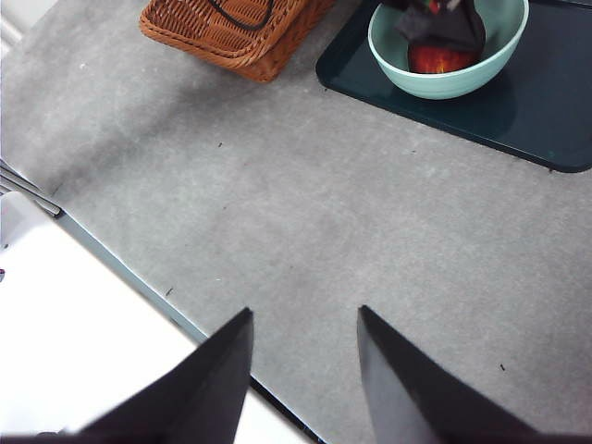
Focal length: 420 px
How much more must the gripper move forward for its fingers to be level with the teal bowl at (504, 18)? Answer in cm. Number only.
27
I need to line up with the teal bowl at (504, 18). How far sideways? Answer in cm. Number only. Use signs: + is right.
16
